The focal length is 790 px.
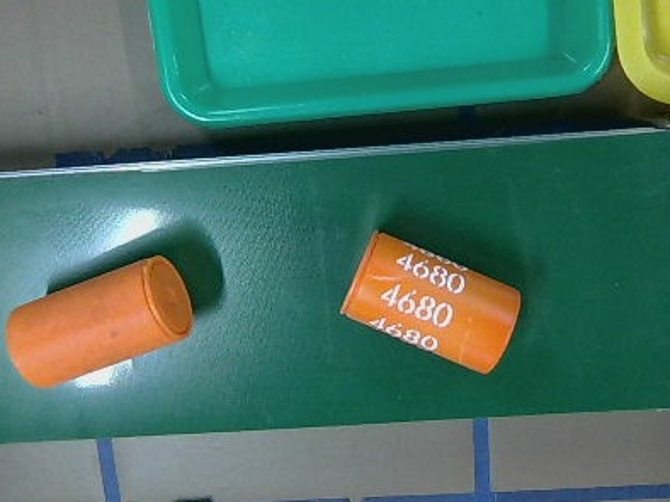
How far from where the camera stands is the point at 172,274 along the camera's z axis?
1.379 feet

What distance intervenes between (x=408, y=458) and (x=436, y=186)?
20.2 cm

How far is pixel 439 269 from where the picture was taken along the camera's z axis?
0.392 metres

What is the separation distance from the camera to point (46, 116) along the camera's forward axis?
0.484 metres

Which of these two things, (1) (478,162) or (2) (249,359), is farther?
(2) (249,359)

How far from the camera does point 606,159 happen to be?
38.8 cm

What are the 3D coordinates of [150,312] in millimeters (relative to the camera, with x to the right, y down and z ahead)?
(-91, 30, 403)

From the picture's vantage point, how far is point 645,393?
416 mm

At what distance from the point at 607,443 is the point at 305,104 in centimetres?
28.6

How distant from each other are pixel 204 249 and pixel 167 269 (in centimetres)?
2.2

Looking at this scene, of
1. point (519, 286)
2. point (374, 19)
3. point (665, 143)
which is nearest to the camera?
point (665, 143)

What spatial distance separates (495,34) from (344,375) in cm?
21.0

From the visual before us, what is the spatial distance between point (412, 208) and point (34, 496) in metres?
0.335

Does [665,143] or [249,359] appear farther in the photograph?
[249,359]

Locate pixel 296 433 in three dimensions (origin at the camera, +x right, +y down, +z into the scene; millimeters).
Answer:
(-24, 118, 519)

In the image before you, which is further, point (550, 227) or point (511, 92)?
point (511, 92)

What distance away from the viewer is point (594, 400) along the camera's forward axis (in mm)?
420

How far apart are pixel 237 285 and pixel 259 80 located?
0.123 m

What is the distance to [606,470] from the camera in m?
0.504

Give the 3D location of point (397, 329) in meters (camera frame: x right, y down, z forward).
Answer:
(0.031, 0.039, 0.396)

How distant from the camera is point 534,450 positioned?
505mm

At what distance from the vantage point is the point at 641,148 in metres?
0.385

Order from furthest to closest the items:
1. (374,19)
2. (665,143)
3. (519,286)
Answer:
(374,19) → (519,286) → (665,143)
